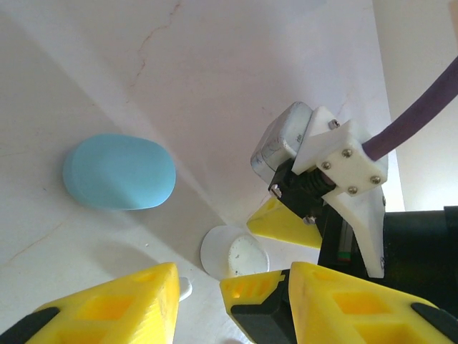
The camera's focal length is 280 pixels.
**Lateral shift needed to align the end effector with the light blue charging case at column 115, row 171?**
Best guess: 6.1 centimeters to the left.

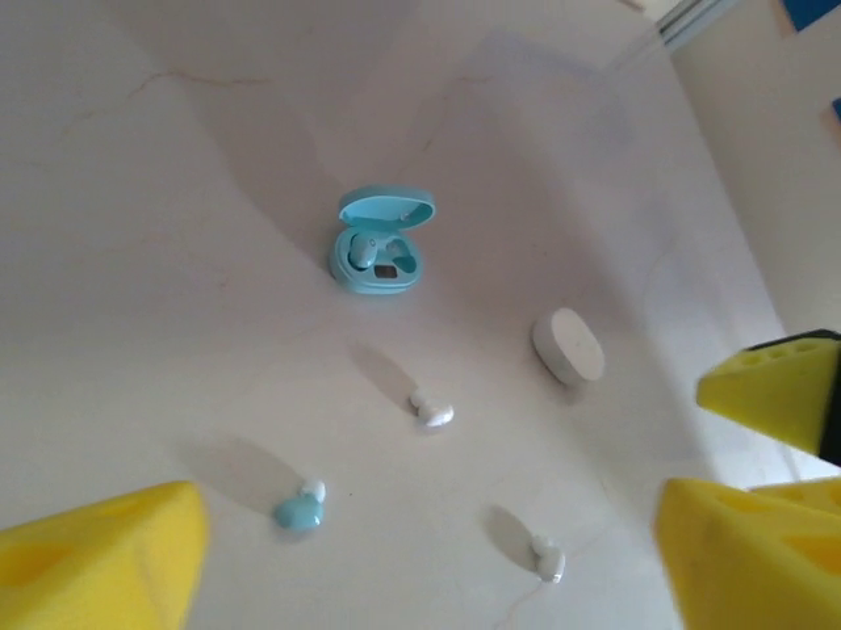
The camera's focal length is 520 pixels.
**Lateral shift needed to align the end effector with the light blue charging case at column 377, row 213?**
Best guess: 2.8 centimeters to the left.

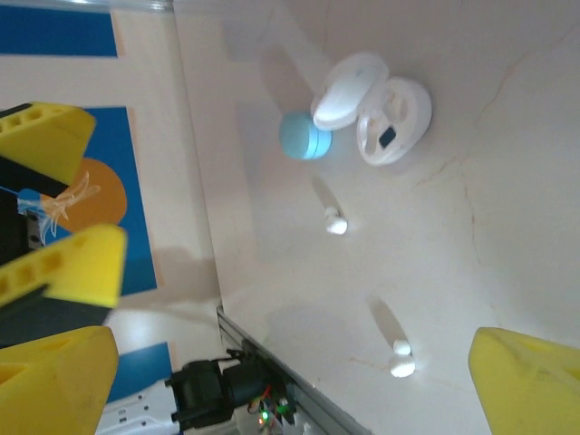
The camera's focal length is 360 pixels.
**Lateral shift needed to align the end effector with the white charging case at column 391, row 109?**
Best guess: 5.9 centimeters to the right.

